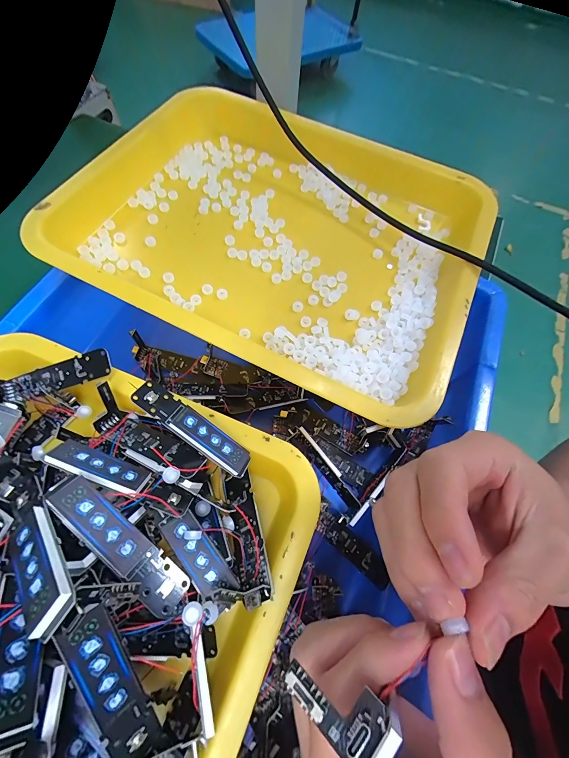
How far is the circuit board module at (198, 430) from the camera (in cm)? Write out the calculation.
Edge pixels: (138, 388), (247, 468)
Actual size ~ 8.0 cm
Apparent size = sqrt((247 - 138)**2 + (468 - 388)**2) = 135 px
Focal length ~ 310 px
Distance from the camera = focal length * actual size / apparent size = 310 * 8.0 / 135 = 18.4 cm
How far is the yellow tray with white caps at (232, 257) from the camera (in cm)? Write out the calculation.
Edge pixels: (34, 207), (444, 399)
Actual size ~ 40.8 cm
Apparent size = sqrt((444 - 34)**2 + (399 - 207)**2) = 453 px
Distance from the camera = focal length * actual size / apparent size = 310 * 40.8 / 453 = 27.9 cm
